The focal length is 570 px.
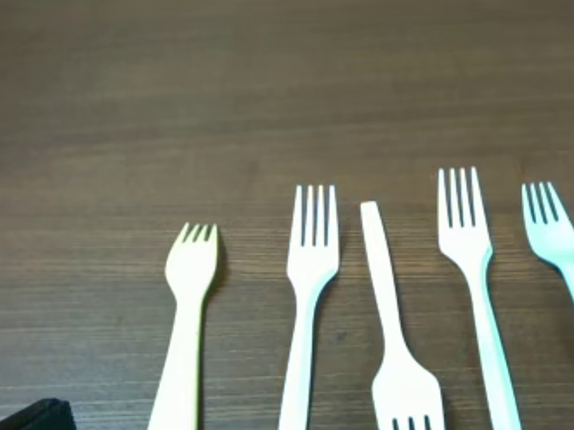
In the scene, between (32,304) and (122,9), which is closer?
(32,304)

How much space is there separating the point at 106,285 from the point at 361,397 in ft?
0.49

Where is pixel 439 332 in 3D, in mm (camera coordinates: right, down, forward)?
(72, 55, 256)

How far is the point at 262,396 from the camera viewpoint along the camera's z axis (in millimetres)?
245

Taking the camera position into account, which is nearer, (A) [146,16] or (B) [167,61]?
(B) [167,61]

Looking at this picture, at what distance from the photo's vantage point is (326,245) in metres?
0.30

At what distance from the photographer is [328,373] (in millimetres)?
249

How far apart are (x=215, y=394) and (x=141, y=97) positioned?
10.56 inches

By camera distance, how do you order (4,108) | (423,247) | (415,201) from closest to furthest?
(423,247)
(415,201)
(4,108)

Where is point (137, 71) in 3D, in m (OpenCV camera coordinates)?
(-0.119, -0.116, 0.475)

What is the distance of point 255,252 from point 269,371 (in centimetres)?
7.5

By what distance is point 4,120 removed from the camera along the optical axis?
1.452ft

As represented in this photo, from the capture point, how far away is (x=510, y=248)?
287 mm

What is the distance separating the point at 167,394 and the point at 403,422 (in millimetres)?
102

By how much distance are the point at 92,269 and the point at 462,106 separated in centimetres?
25.9

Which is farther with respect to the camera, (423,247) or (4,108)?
(4,108)

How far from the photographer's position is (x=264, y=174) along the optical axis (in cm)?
35.8

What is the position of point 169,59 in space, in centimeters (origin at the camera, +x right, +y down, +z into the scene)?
(-9.6, -12.9, 48.4)

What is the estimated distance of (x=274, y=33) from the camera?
49.8cm

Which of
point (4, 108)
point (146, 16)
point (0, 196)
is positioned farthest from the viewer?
point (146, 16)

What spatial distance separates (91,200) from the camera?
36.0 cm

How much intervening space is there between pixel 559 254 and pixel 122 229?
0.24 metres

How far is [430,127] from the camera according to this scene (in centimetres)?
37.2
